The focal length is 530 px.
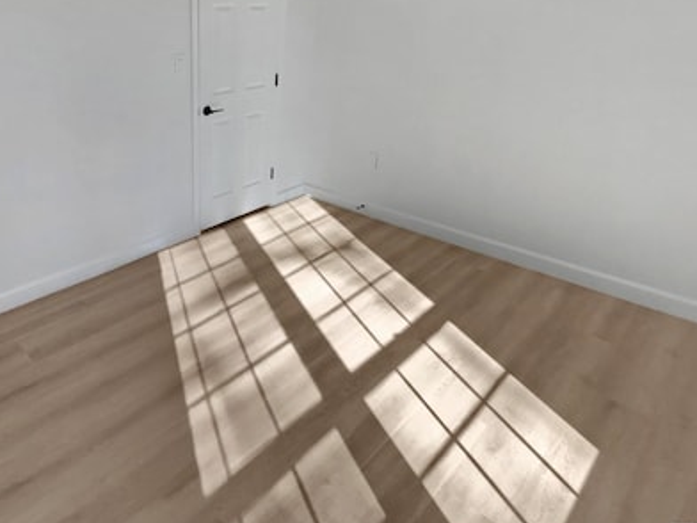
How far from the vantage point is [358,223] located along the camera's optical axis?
4.30m

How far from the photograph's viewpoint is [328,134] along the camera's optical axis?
14.6 feet

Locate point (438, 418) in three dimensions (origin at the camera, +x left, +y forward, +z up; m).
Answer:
(-0.36, 2.42, -0.65)

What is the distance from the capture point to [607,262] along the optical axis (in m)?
3.46

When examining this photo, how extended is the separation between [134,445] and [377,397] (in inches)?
41.4

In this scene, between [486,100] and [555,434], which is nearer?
[555,434]

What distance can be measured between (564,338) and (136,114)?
9.10 ft

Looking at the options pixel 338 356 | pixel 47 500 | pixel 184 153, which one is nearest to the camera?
pixel 47 500

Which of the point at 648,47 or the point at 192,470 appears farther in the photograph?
the point at 648,47

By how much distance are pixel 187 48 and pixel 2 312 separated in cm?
195

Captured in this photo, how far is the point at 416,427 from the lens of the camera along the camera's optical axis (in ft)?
7.72

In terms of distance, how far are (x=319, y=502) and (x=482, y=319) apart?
1534mm

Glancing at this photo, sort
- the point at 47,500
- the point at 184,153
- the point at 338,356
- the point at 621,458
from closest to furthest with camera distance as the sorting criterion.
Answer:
the point at 47,500 → the point at 621,458 → the point at 338,356 → the point at 184,153

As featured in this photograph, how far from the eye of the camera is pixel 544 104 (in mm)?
3340

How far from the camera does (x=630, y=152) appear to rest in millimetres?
3158

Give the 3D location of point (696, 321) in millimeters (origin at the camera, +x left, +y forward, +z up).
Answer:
(-1899, 3271, -303)

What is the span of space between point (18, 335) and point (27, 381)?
0.41 m

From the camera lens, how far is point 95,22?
271 centimetres

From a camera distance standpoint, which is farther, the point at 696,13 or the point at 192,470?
the point at 696,13

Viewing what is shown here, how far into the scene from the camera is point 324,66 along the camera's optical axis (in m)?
4.27

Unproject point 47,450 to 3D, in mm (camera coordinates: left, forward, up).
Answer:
(1189, 2052, -738)

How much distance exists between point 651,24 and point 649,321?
5.29ft

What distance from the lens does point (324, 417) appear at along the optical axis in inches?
92.8
